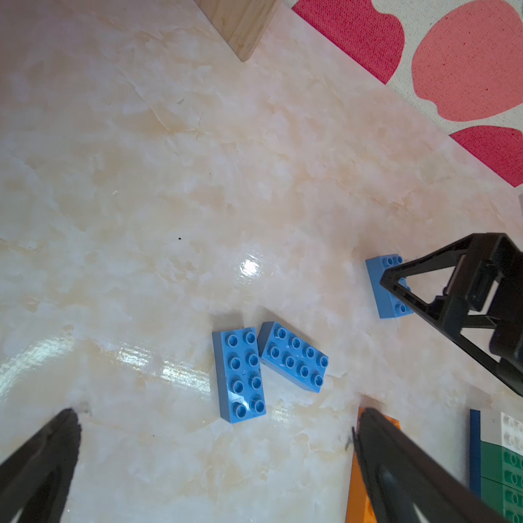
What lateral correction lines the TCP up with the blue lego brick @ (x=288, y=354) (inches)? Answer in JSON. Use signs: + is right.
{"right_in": 2.3}
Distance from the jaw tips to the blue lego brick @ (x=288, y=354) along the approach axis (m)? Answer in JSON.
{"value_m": 0.125}
